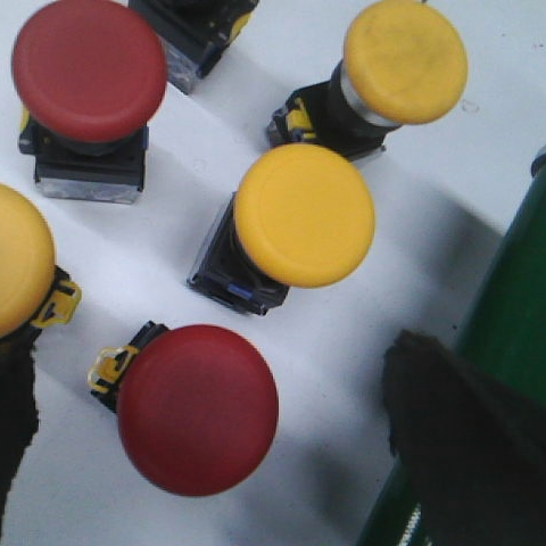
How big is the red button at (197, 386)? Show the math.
True size ≈ 3.7 cm
Edges: (197, 325), (197, 495)
Size in pixels = 495 − 325 = 170 px
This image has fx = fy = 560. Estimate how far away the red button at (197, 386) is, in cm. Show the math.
Distance = focal length × true size / size in pixels = 560 × 3.7 / 170 = 12.2 cm
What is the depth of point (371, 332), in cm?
22.2
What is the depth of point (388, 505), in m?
0.15
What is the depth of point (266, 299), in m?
0.18
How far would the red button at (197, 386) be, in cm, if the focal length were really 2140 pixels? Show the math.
Distance = focal length × true size / size in pixels = 2140 × 3.7 / 170 = 46.6 cm
